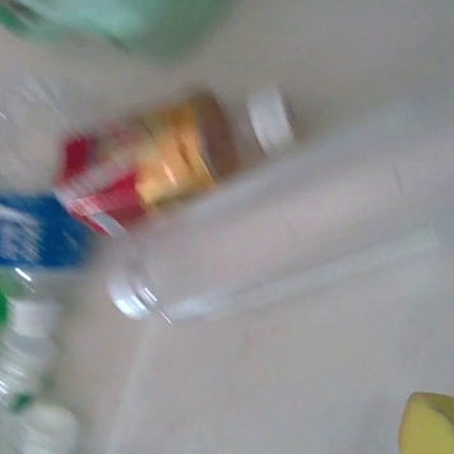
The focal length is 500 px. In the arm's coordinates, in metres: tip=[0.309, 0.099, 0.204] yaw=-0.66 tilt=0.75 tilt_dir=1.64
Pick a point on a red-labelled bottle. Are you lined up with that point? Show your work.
Red-labelled bottle: at (151, 174)
Going straight down, the gripper lands at: (361, 325)
Offset right in the image ≈ -0.089 m
Offset up in the image ≈ 0.076 m
Image right, in the arm's axes = (cos(yaw), sin(yaw)) = (cos(-0.66), sin(-0.66)) = (0.790, -0.613)
Image up, in the arm's axes = (-sin(yaw), cos(yaw)) = (0.613, 0.790)
Move = offset right · image right + offset up · image up = -0.089 · (0.790, -0.613) + 0.076 · (0.613, 0.790) = (-0.024, 0.115) m
Goal = tip + move = (0.309, 0.099) + (-0.024, 0.115) = (0.285, 0.214) m
Length of the move = √((-0.024)² + 0.115²) = 0.117 m
Lined up (within 0.02 m)? 0.117 ≥ 0.02, so no
